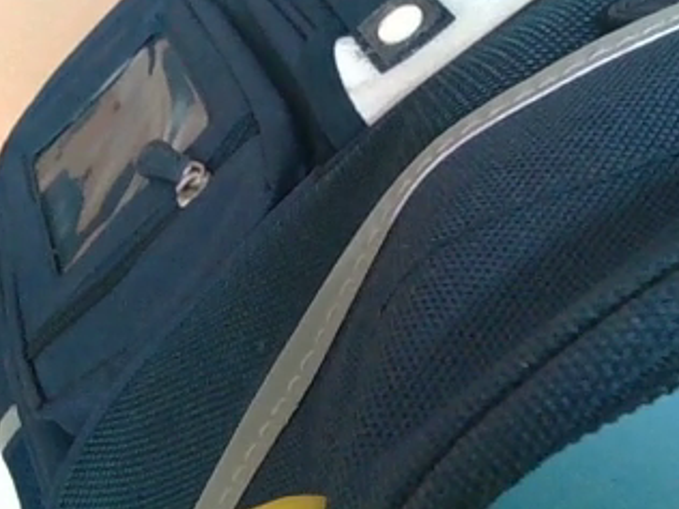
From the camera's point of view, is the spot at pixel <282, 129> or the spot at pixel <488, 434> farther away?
The spot at pixel <282, 129>.

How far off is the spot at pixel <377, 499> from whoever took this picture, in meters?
0.069 metres.

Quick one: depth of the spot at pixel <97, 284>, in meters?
0.266 metres.

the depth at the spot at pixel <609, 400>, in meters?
0.063 metres.

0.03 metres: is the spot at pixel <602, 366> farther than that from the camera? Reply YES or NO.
YES.

